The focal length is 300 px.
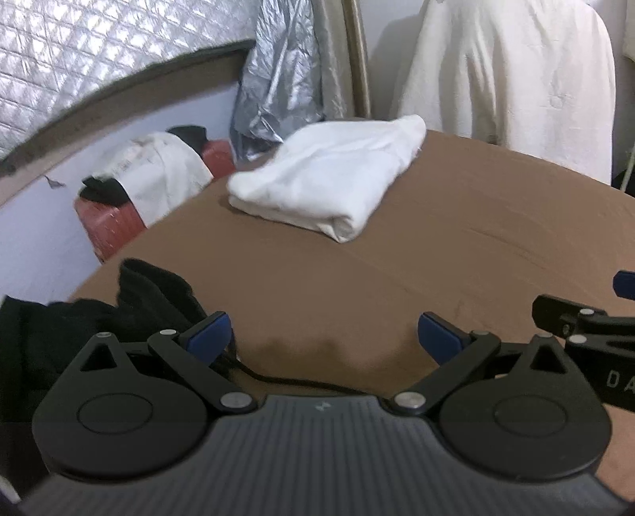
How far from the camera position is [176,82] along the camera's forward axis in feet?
2.505

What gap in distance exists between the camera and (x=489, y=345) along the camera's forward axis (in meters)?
0.087

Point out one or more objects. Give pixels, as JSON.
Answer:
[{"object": "crumpled black garment", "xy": [131, 306]}, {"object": "folded white garment", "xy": [329, 179]}, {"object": "brown table", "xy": [456, 246]}]

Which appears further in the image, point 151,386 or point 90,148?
point 90,148

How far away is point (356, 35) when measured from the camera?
103.9cm

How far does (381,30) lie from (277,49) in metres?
0.568

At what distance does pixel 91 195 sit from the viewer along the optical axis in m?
0.548

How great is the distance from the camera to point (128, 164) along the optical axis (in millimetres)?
548

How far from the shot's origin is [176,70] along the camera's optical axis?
2.429ft

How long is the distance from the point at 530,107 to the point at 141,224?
3.590 feet

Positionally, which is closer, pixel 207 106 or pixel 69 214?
pixel 69 214

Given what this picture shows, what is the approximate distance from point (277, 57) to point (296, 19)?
185 millimetres

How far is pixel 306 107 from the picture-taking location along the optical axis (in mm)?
1117

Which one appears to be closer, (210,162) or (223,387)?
(223,387)

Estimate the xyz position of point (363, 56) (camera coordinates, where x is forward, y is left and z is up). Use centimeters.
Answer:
(110.3, -18.7, 92.1)

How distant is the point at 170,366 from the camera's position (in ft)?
0.247

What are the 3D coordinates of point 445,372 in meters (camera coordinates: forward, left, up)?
(0.075, -0.035, -0.032)

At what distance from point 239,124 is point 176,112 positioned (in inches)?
9.73
